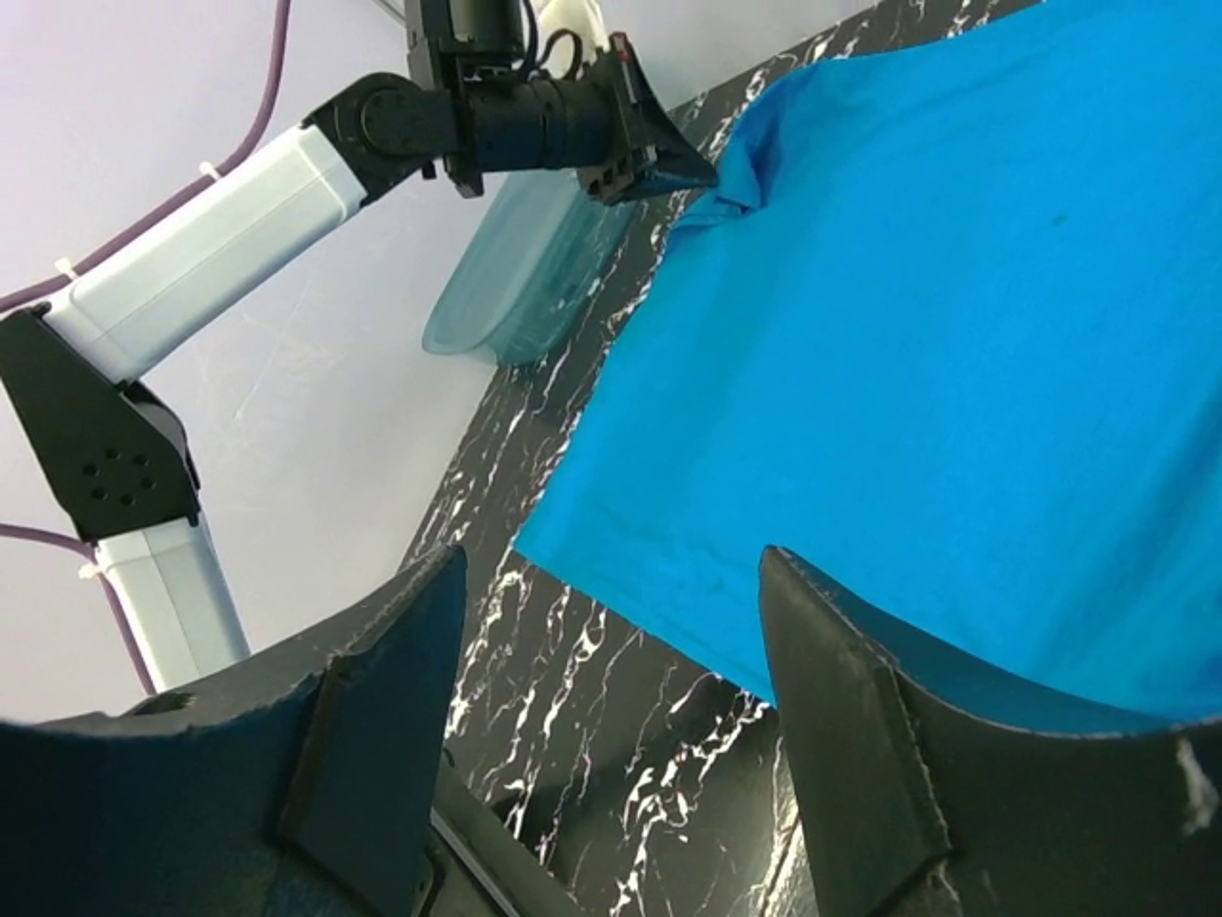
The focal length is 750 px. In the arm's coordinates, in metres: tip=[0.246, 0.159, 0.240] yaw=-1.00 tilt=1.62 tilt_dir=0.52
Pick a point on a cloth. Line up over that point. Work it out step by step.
Cloth: pixel (913, 362)
Spot straight below the gripper: (1072, 825)
Gap right in the image ≈ 0.018 m (measured parallel to the ground, though from here the point appears left of the landing spot)
Gap up in the image ≈ 0.237 m
Image right, in the arm's axes = (cos(yaw), sin(yaw)) = (cos(-1.00), sin(-1.00)) = (0.540, -0.841)
Image up, in the arm's axes = (-sin(yaw), cos(yaw)) = (0.841, 0.540)
Move = gap right · image right + gap up · image up = 0.018 · (0.540, -0.841) + 0.237 · (0.841, 0.540) = (0.209, 0.113) m
Goal = tip + move = (0.246, 0.159) + (0.209, 0.113) = (0.455, 0.272) m
Length of the move = √(0.209² + 0.113²) = 0.238 m
Lined up already (within 0.02 m)? 0.238 ≥ 0.02, so no
